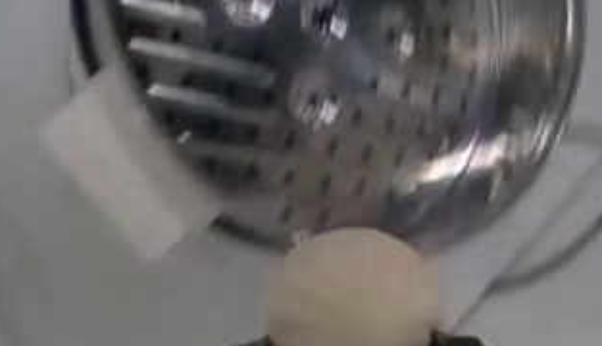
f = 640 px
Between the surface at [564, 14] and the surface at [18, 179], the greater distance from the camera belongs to the surface at [18, 179].
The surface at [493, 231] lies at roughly 25.1 inches from the camera.
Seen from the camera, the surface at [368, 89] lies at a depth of 16.2 inches.
